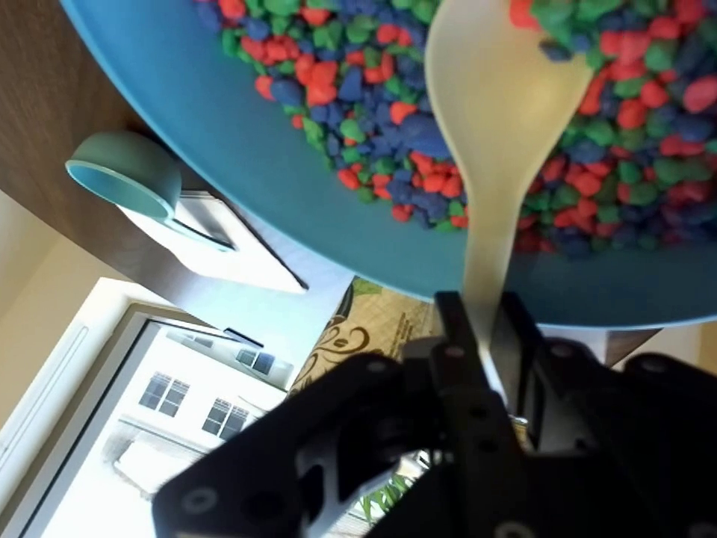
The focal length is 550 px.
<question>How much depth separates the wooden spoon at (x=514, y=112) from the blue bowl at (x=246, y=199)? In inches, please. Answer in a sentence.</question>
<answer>The blue bowl at (x=246, y=199) is more remote from the camera than the wooden spoon at (x=514, y=112) by 1.8 inches.</answer>
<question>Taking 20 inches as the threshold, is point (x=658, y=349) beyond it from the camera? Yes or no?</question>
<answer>No</answer>
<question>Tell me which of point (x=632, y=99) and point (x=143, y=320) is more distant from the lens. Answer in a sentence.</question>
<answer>Ranking point (x=632, y=99) and point (x=143, y=320) by depth, the farther comes out as point (x=143, y=320).</answer>
